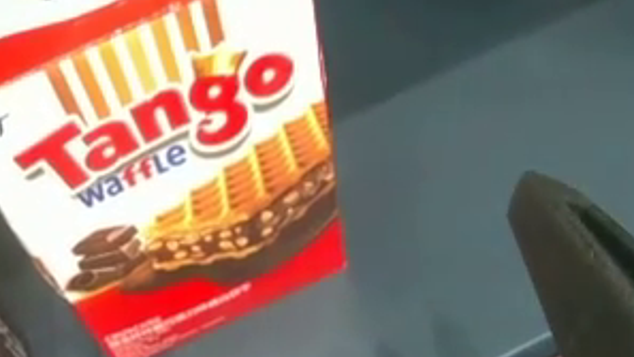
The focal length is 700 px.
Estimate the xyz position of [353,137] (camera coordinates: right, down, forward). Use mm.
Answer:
(15, -18, 324)

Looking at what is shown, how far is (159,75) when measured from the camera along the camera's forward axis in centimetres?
17.7

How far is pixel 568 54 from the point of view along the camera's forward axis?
0.346m

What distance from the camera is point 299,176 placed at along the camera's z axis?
230 millimetres

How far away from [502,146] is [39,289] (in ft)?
0.668

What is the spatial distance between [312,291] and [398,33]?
15.6 cm

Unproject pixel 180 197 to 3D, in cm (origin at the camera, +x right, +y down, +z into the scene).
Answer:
(-4.1, 0.6, 21.0)

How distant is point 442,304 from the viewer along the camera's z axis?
0.265 meters

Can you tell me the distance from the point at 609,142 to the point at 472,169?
5.4 cm

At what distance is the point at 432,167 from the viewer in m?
0.309

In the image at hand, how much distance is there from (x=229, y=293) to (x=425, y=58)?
0.164 metres

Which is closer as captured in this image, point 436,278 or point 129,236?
point 129,236

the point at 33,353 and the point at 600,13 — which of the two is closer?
the point at 33,353

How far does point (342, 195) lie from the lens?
0.994 feet

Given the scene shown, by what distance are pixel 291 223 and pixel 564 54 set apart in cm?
17.2

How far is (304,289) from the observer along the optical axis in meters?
0.272

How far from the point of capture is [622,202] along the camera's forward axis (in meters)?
0.290

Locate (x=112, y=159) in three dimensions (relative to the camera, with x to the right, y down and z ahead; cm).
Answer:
(-5.6, -0.5, 18.6)

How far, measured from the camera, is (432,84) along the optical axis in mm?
342

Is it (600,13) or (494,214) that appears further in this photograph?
(600,13)

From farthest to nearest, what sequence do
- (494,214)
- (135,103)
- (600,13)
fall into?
(600,13)
(494,214)
(135,103)

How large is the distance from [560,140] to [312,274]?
0.395 ft

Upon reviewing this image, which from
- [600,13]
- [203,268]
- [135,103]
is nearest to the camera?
[135,103]
